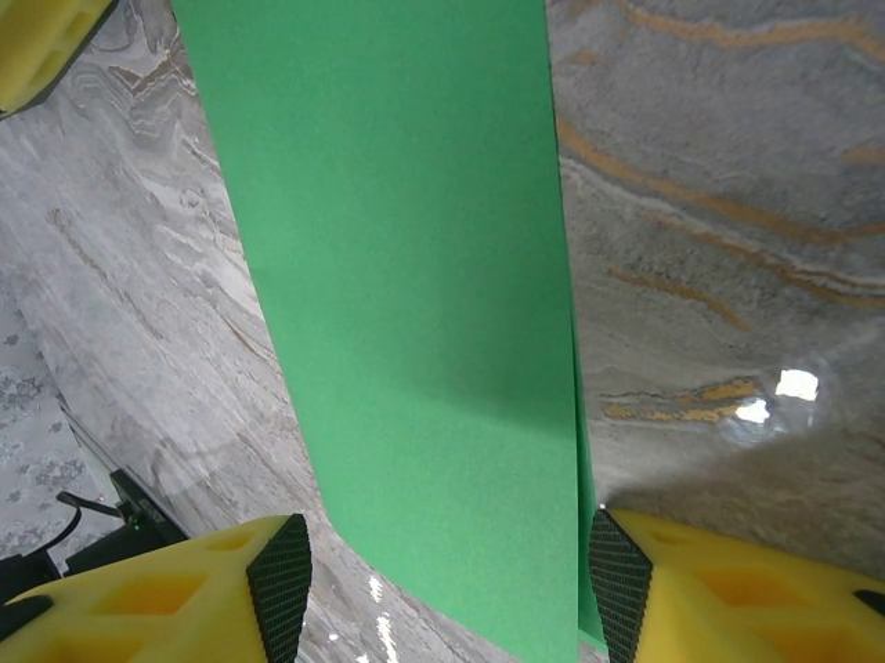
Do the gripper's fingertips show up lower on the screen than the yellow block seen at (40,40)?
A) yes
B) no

A

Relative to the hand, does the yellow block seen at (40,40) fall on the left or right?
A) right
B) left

B

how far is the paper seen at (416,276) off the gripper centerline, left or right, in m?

Left: 0.006 m

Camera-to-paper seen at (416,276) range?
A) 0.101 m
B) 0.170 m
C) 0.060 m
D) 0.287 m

A

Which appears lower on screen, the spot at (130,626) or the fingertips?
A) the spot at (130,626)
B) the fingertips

A

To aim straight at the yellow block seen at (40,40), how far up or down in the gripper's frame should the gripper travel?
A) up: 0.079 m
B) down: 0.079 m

A

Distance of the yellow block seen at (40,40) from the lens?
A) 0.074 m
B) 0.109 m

B

